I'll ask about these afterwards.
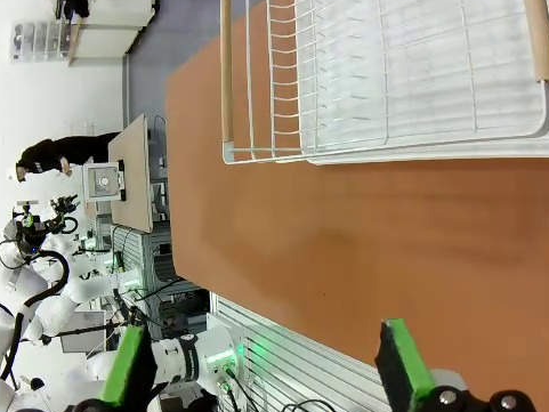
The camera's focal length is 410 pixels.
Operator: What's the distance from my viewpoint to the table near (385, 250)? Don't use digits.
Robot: Four hundred ninety-nine millimetres.
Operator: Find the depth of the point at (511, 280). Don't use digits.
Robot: Three hundred forty-nine millimetres.
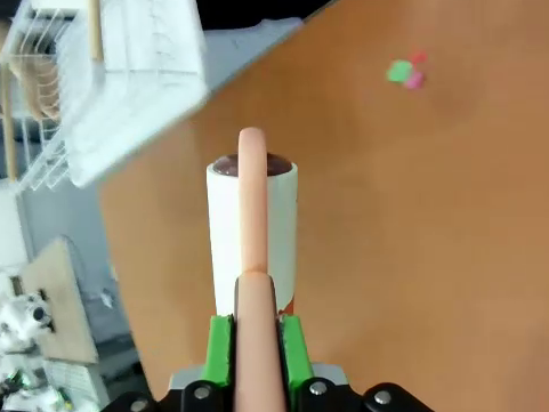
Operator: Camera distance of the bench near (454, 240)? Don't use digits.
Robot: Four hundred thirty-two millimetres.
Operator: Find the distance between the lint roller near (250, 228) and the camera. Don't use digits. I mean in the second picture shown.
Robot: One hundred seventy-four millimetres.
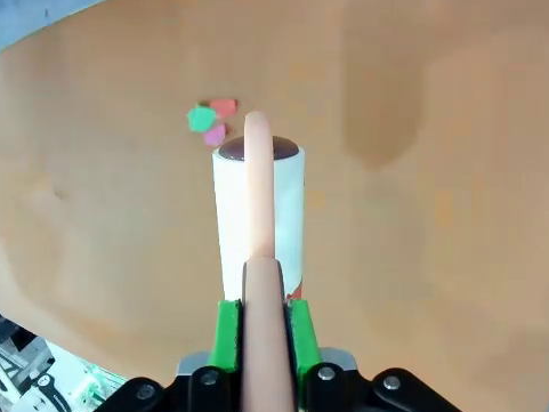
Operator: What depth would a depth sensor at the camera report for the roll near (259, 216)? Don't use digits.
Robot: One hundred seventy-one millimetres.
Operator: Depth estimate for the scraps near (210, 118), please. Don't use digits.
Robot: Three hundred fifty-nine millimetres.
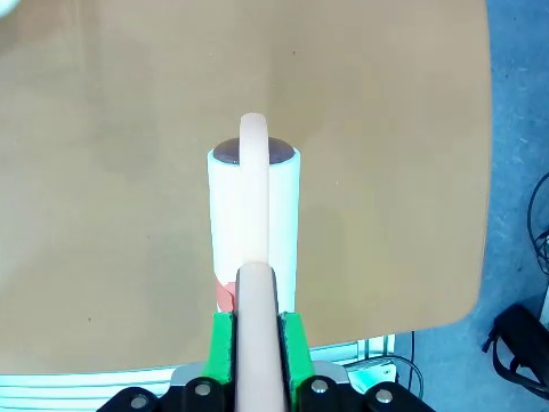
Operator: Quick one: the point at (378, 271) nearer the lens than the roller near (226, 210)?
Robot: No.
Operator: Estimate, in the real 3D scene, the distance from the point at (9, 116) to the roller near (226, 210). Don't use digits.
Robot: Two hundred ninety-seven millimetres.
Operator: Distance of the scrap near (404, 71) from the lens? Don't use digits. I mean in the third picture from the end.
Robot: Four hundred forty-eight millimetres.
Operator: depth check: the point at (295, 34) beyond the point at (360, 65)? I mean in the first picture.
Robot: Yes.
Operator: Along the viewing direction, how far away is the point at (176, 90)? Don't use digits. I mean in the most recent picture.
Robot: Three hundred forty-eight millimetres.
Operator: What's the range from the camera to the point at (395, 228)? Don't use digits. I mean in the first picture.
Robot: Four hundred eighty-five millimetres.
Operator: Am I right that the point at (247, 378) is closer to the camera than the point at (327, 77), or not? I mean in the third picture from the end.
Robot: Yes.
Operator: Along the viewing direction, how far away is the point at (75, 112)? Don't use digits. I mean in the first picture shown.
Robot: Four thousand two hundred ninety-four millimetres.
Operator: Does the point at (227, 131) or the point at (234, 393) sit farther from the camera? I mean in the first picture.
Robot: The point at (234, 393).
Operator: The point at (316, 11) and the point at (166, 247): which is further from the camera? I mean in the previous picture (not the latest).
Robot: The point at (166, 247).
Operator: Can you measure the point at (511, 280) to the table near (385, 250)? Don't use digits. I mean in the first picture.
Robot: One hundred seventy-six millimetres.
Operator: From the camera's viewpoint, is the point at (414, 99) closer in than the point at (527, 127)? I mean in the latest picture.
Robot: Yes.
